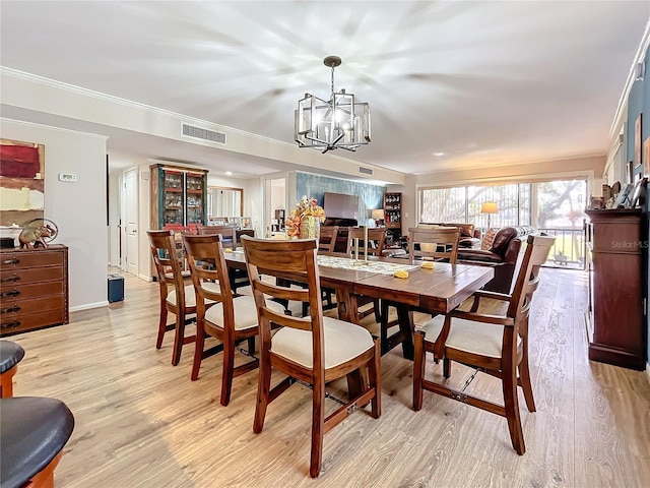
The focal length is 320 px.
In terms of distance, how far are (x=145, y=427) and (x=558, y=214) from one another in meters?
8.86

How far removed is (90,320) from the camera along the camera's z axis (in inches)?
136

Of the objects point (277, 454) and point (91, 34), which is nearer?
point (277, 454)

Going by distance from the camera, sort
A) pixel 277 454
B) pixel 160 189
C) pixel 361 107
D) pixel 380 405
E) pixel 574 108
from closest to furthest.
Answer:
pixel 277 454
pixel 380 405
pixel 361 107
pixel 574 108
pixel 160 189

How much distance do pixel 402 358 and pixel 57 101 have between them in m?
4.00

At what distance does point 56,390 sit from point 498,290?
14.7 ft

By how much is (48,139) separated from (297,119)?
9.28 feet

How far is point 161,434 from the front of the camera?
1.63 m

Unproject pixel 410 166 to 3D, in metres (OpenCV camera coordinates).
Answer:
(2.11, -1.91, 7.88)

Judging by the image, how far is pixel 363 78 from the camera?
10.2 ft

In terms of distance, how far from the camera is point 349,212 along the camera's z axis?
27.2 ft

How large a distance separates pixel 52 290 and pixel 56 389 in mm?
1666

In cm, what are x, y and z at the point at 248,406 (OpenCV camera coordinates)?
(-45, 95, 187)

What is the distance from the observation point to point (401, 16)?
7.07ft

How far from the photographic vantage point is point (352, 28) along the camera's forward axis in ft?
7.53

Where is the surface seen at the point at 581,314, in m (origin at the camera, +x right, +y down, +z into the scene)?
(2.92, 0.80, 3.65)

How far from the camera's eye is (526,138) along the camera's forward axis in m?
5.35

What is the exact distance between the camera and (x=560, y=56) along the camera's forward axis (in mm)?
2701

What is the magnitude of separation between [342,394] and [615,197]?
10.7 feet

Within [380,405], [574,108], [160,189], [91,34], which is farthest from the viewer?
[160,189]

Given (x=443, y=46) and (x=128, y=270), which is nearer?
(x=443, y=46)

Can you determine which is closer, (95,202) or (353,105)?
(353,105)

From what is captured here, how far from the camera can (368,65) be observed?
2834 millimetres
